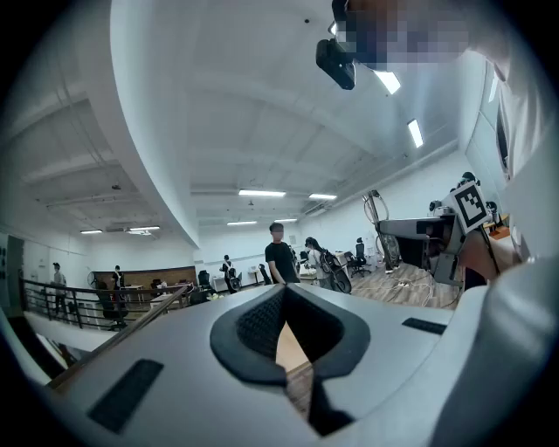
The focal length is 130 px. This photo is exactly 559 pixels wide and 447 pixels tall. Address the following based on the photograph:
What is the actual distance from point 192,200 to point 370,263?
6.442 m

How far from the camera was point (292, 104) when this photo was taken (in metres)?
1.999

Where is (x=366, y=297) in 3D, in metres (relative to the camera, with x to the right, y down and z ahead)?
(1.872, 1.662, 2.357)

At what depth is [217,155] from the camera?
106.92 inches

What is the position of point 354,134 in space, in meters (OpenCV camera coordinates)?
(1.958, -2.341, 2.876)

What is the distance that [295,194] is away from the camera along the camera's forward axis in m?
5.174

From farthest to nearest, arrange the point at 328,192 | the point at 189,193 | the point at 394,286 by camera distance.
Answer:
1. the point at 328,192
2. the point at 189,193
3. the point at 394,286

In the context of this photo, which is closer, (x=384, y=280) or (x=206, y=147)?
(x=206, y=147)

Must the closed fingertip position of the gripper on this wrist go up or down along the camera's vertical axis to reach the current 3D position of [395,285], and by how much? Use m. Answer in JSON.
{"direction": "down", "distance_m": 1.419}

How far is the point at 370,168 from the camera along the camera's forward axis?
422.7 centimetres

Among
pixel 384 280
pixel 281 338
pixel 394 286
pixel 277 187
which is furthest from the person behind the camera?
pixel 277 187

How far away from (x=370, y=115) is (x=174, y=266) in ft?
27.895

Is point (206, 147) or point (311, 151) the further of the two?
point (311, 151)

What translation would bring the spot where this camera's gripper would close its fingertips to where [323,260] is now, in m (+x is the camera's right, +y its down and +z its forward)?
(0.728, 0.620, 2.048)

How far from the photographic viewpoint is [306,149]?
10.695 ft

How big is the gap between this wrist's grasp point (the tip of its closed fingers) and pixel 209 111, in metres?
2.831

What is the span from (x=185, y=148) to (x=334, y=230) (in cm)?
624.8

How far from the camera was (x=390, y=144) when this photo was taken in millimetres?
3218

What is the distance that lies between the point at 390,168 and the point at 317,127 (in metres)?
3.256

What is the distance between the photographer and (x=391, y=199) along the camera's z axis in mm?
4045

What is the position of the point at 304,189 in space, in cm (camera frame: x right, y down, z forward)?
(97.2, -134.0, 528.9)

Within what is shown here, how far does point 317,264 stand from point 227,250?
16.482 ft

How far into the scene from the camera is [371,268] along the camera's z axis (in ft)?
12.832

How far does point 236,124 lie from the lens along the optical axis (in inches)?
84.63

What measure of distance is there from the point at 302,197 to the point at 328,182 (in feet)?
4.150

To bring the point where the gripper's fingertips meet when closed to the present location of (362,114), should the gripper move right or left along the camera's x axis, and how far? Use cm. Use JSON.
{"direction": "right", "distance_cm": 190.8}

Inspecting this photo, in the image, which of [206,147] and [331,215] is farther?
[331,215]
